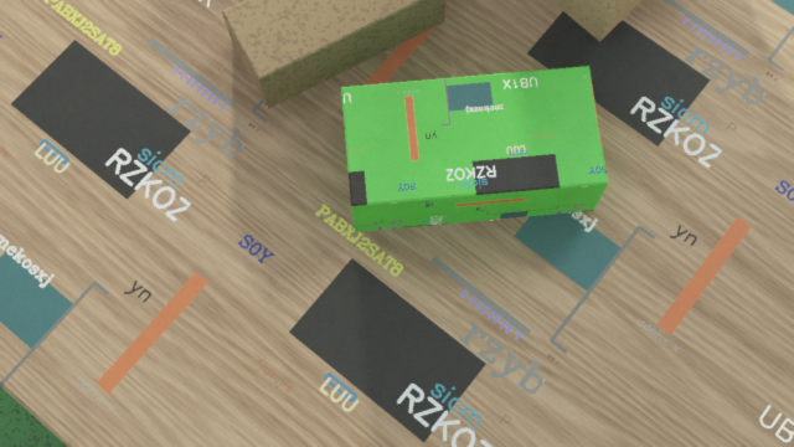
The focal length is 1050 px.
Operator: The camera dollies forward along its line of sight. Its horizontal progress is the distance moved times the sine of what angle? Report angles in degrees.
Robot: 18
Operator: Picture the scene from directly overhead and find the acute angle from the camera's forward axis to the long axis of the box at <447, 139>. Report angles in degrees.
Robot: 86
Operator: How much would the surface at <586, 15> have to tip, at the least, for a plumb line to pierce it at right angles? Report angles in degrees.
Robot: 90
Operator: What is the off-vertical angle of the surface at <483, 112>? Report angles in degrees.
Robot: 90
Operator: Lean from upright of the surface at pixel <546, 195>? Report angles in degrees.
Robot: 0
